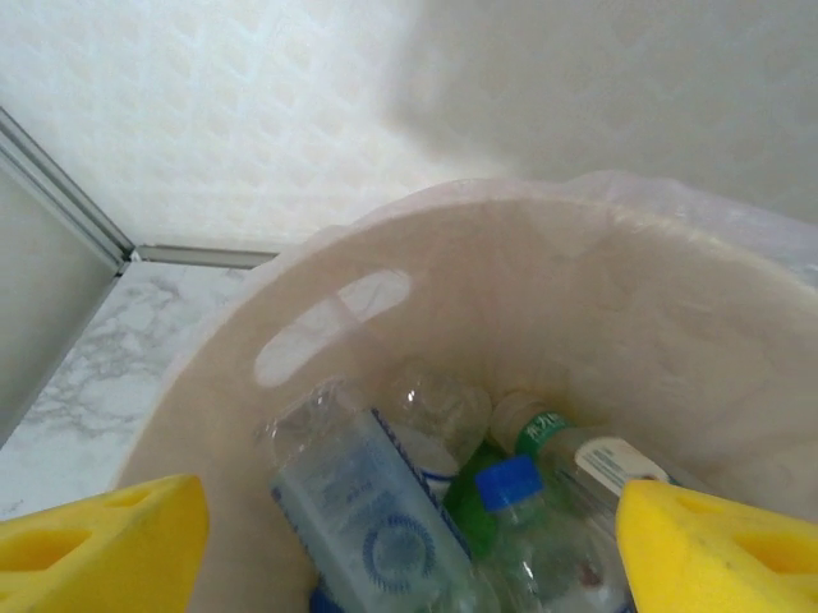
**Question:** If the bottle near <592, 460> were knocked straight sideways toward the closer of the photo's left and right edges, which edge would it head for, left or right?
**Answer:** right

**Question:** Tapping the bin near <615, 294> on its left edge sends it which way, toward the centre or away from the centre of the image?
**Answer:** away from the centre

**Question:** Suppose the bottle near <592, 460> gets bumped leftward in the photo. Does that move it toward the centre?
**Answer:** yes

